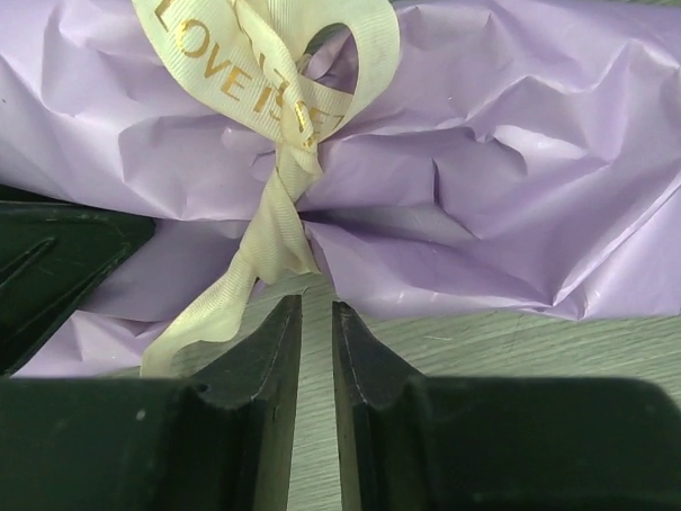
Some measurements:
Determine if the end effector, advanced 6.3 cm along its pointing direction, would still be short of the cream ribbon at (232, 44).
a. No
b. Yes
a.
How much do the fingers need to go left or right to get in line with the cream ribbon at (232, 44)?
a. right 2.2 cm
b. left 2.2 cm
b.
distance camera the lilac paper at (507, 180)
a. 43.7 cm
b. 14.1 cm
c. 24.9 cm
b.
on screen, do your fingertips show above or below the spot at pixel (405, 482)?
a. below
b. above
b.
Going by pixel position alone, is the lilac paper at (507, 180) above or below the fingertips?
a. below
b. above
b.
